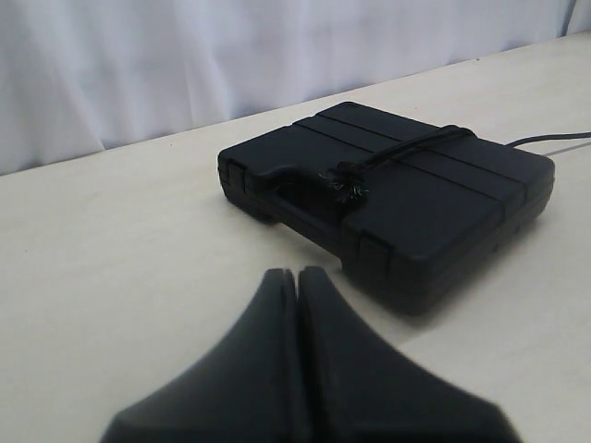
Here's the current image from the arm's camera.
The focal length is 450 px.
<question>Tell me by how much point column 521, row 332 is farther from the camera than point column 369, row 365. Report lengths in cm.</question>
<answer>That's about 26.8 centimeters.</answer>
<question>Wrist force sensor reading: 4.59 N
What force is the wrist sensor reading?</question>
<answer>The wrist force sensor reads 4.59 N.</answer>
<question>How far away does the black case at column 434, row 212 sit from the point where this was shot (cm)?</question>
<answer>I'd estimate 35.8 centimeters.</answer>
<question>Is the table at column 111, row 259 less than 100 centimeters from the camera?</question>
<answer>Yes.</answer>
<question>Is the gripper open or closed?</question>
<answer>The gripper looks closed, with its two fingers meeting at the tips.</answer>
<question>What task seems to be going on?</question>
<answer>The gripper seems to be approaching the case on the table, perhaps to handle it or the cord lying on it.</answer>
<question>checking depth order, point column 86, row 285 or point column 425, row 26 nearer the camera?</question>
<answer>Point column 86, row 285.</answer>
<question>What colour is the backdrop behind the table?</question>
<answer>The backdrop is a pale, whitish colour.</answer>
